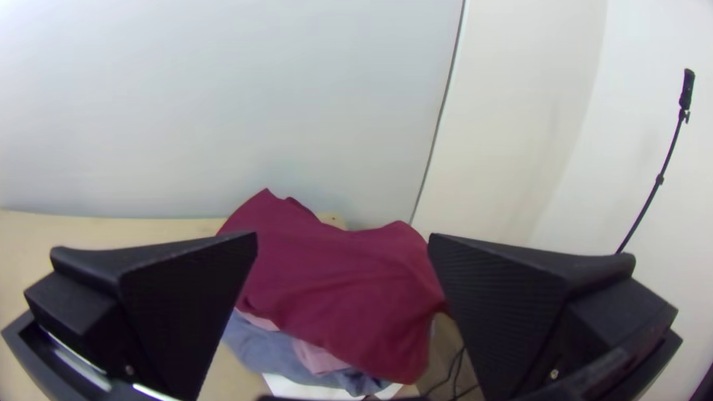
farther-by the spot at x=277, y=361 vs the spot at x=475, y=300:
211 millimeters
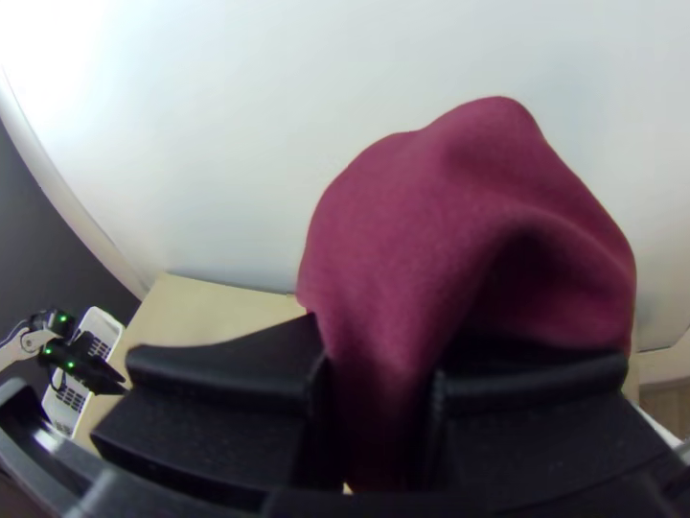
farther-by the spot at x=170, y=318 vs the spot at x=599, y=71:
583 millimeters
